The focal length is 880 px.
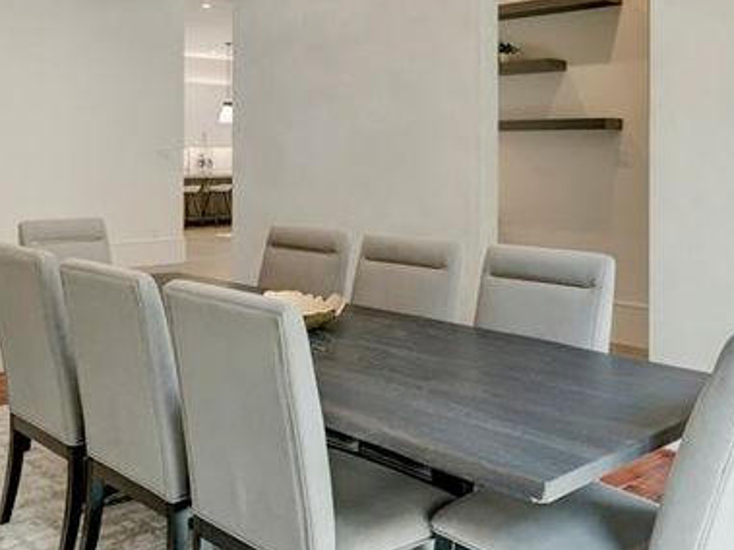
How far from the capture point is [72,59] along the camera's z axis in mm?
8086

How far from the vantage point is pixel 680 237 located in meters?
4.11

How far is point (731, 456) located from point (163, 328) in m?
1.20

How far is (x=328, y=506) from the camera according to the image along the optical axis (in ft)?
6.30

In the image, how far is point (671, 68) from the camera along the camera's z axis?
4.04 meters

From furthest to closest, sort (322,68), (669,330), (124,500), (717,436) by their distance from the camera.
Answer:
1. (322,68)
2. (669,330)
3. (124,500)
4. (717,436)

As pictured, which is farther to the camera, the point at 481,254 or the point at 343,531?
the point at 481,254

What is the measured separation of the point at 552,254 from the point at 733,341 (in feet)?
4.12

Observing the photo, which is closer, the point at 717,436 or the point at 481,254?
the point at 717,436

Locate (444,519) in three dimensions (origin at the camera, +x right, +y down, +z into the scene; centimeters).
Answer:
(15, 54, 214)

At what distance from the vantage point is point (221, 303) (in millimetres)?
1844

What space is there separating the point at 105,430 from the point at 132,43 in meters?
6.98

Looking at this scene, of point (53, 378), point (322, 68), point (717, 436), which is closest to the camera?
point (717, 436)

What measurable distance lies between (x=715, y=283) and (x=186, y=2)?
764 centimetres

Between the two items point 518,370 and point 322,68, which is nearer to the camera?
point 518,370

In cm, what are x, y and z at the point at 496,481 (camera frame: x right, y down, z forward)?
(22, 36, 175)

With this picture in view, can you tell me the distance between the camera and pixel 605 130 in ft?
18.9

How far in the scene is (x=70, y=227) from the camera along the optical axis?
143 inches

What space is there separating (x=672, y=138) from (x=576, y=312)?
154cm

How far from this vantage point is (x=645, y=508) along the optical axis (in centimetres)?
223

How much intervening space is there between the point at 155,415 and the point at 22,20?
6.62 metres

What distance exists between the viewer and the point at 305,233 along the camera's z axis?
3.61 metres

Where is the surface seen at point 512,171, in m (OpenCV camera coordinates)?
(0.93, -0.72, 6.21)
